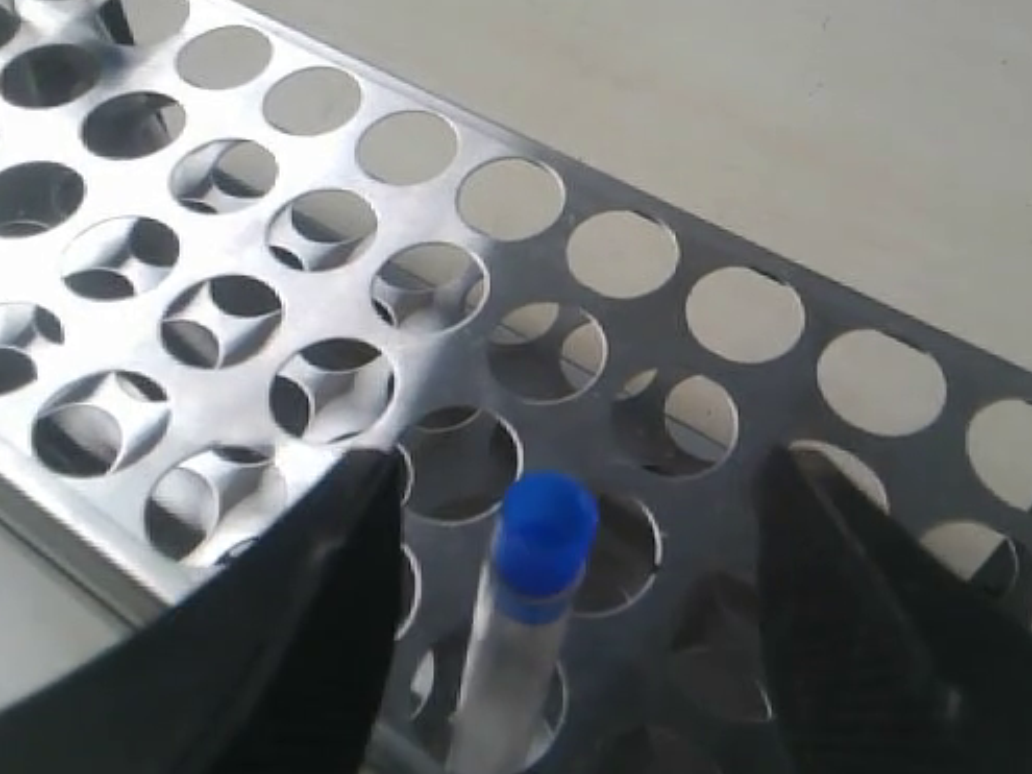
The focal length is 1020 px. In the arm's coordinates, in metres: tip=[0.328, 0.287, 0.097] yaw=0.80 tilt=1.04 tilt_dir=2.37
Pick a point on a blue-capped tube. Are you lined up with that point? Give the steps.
Blue-capped tube: at (482, 722)
Going straight down, the gripper lands at: (580, 628)
Error right in the image ~ -0.013 m
Error up in the image ~ -0.013 m
Image right, in the arm's axes = (cos(yaw), sin(yaw)) = (cos(0.80), sin(0.80)) = (0.697, 0.717)
Image up, in the arm's axes = (-sin(yaw), cos(yaw)) = (-0.717, 0.697)
Move = error right * image right + error up * image up = -0.013 * (0.697, 0.717) + (-0.013) * (-0.717, 0.697) = (0.000, -0.018) m
New position = tip + move = (0.328, 0.287) + (0.000, -0.018) = (0.328, 0.269) m
Distance to move = sqrt(0.000**2 + (-0.018)**2) = 0.018 m
Lined up (within 0.02 m)? 0.018 < 0.02, so yes
